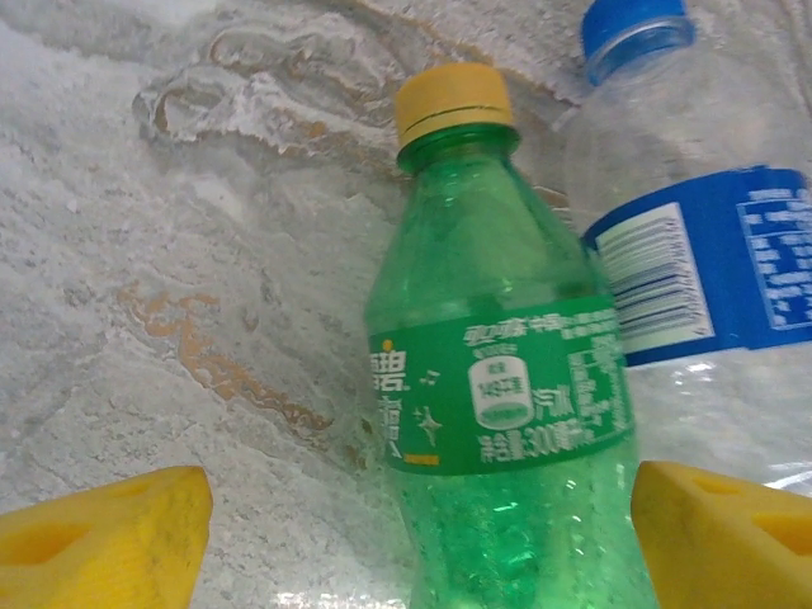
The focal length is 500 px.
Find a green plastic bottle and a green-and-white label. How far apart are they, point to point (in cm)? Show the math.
Green plastic bottle: at (497, 355), depth ≈ 9.9 cm
Green-and-white label: at (520, 390), depth ≈ 9.7 cm
Gap across the image ≈ 0.8 cm
Depth gap = 9.9 − 9.7 = 0.2 cm
Distance = √(gap across the image² + depth gap²) = √(0.8² + 0.2²) = 0.8 cm
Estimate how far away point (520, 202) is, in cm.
11.5
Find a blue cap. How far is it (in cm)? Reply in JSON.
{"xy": [607, 18], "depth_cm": 14.6}
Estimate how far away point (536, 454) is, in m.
0.096
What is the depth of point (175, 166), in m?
0.147
